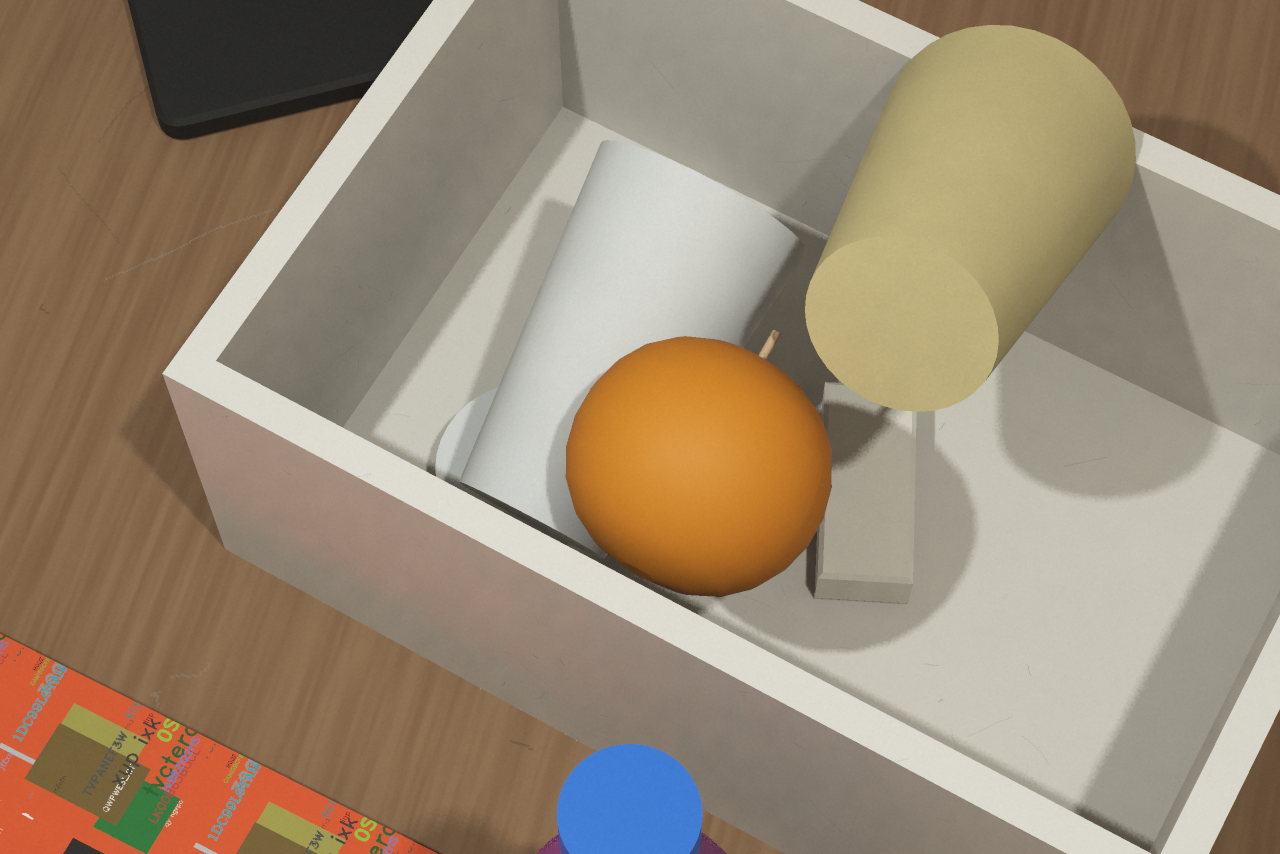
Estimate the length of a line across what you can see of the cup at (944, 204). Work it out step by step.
Actual size ≈ 6.4 cm
Edge pixels: (868, 145), (1055, 291)
Size in the image = √((1055 - 868)² + (291 - 145)²) = 237 px
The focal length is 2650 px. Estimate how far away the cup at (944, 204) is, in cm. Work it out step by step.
Depth = focal length · actual size / size in the image = 2650 · 6.4 / 237 = 71.6 cm
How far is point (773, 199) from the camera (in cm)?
86.7
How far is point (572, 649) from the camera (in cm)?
72.7
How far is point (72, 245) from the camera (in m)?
0.870
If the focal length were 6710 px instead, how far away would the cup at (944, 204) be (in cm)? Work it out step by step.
Depth = focal length · actual size / size in the image = 6710 · 6.4 / 237 = 181.2 cm
